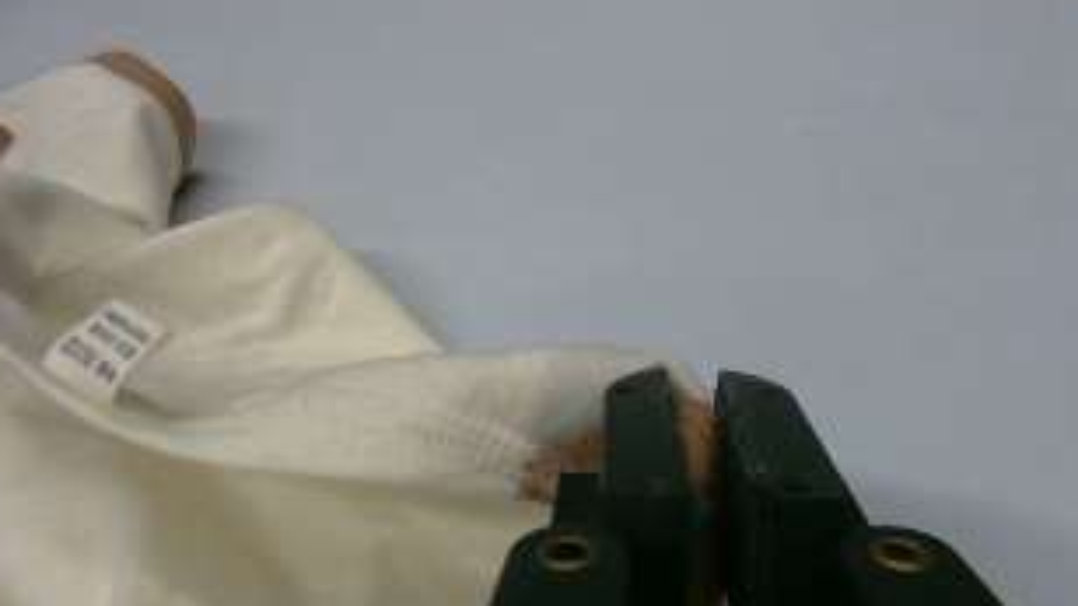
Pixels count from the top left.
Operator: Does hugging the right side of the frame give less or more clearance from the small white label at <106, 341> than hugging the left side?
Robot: more
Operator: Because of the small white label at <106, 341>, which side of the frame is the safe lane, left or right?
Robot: right
